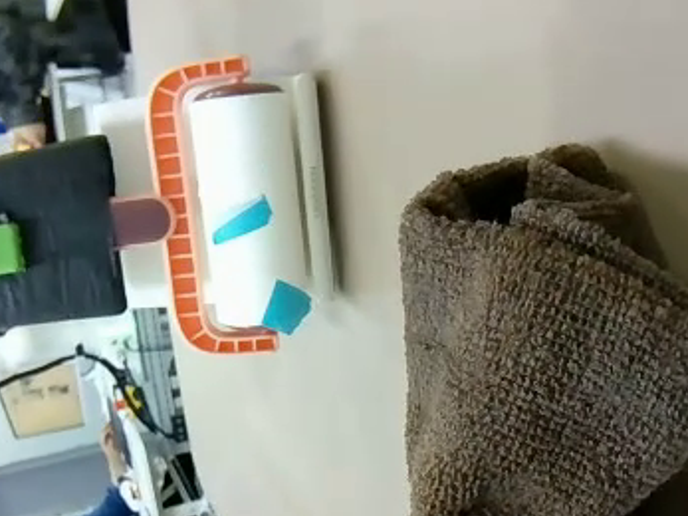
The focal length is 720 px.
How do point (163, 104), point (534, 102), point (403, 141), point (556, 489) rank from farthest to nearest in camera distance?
1. point (163, 104)
2. point (403, 141)
3. point (534, 102)
4. point (556, 489)

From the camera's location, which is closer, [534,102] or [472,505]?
[472,505]

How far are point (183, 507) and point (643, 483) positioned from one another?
2.312 m

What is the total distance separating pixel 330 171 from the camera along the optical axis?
0.327 meters

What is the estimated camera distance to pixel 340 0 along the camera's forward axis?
288 mm

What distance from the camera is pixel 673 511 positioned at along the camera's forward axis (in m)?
0.166

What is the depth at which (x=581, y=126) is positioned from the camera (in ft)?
0.593

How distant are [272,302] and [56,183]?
11.0cm

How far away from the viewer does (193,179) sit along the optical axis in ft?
1.018

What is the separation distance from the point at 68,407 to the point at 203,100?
9.530 ft

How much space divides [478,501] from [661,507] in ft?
0.286

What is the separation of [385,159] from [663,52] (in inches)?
5.51

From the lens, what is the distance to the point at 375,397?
32.4 cm

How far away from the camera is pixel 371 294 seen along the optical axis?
311 millimetres

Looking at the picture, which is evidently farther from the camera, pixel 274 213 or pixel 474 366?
pixel 274 213

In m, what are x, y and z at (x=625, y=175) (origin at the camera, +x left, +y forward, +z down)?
(-0.069, 0.169, -0.022)

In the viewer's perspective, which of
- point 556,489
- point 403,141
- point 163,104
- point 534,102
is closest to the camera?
point 556,489

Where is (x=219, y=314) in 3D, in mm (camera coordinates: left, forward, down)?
(56, 319, 25)

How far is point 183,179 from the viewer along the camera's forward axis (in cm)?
31.1

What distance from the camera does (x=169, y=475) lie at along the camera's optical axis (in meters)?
2.245

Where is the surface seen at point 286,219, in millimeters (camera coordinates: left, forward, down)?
(25, 311, -17)

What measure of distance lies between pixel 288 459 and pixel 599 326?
0.384 meters
